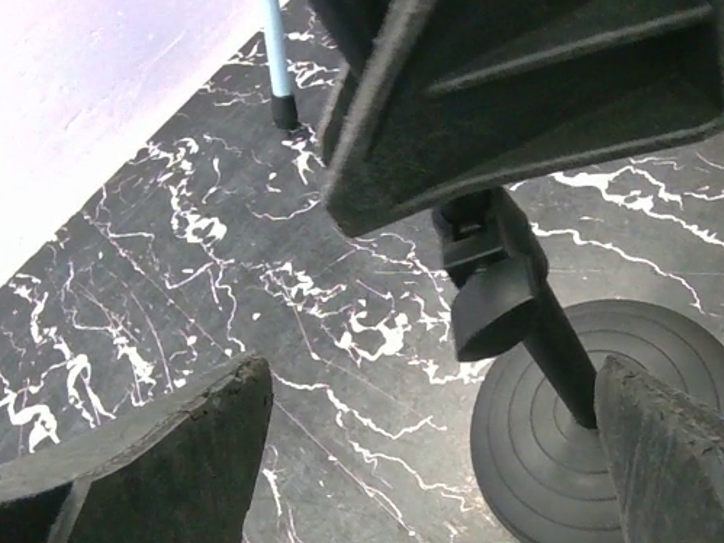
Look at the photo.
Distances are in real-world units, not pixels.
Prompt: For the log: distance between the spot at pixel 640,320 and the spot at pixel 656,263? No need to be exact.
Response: Approx. 43 millimetres

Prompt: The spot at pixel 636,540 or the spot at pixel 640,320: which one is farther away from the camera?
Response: The spot at pixel 640,320

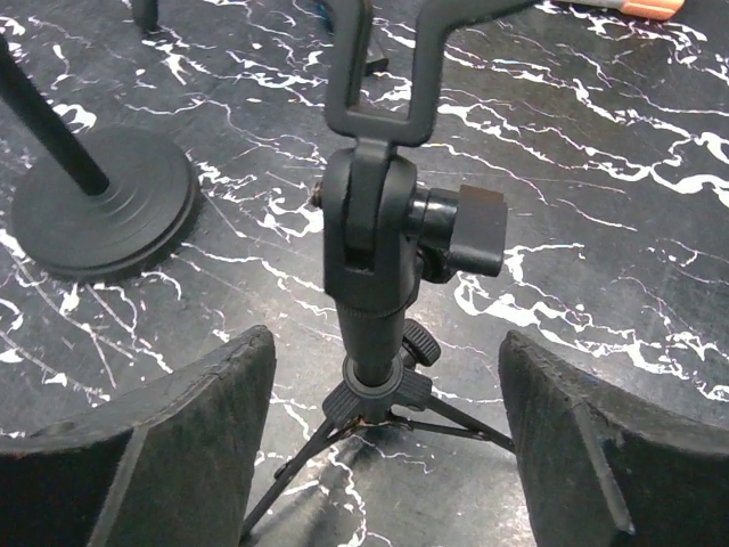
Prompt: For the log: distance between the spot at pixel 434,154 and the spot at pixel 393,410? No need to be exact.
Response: Approx. 178 millimetres

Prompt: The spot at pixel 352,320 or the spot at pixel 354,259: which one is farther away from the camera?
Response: The spot at pixel 352,320

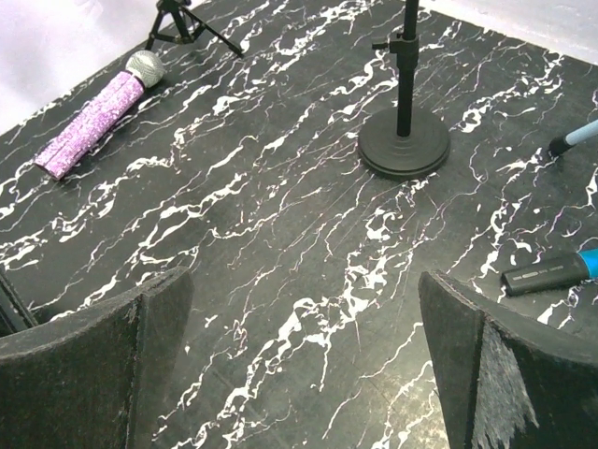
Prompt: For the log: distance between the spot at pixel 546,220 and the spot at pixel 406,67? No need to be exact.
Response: Approx. 214 millimetres

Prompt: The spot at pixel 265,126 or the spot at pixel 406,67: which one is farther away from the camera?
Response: The spot at pixel 265,126

